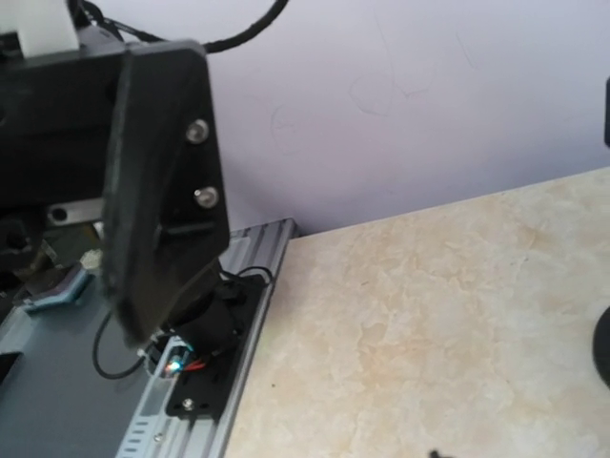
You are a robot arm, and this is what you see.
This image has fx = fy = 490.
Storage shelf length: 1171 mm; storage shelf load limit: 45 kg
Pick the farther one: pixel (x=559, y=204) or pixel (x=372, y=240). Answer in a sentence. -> Comparing pixel (x=559, y=204) with pixel (x=372, y=240), the object at greater depth is pixel (x=372, y=240).
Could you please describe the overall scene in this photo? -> A black mechanical part with two visible screws fills the upper left, with more black equipment, cables and a metal frame below it. To the right is a beige, marble-patterned surface that meets a pale, plain wall. Parts of dark objects are just visible at the right edge.
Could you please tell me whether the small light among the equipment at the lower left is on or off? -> It appears to be on
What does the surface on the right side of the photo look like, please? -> Beige with a marbled pattern
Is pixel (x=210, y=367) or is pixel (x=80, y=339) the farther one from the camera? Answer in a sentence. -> In this photo, of pixel (x=210, y=367) and pixel (x=80, y=339), the more distant one is pixel (x=80, y=339).
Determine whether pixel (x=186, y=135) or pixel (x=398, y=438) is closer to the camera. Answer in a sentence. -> Measured from the camera, the closer of pixel (x=186, y=135) and pixel (x=398, y=438) is pixel (x=186, y=135).
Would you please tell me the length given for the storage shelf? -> 1171 mm
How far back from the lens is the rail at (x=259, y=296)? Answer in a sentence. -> Seen from the camera, the rail at (x=259, y=296) lies at a depth of 58.1 centimeters.
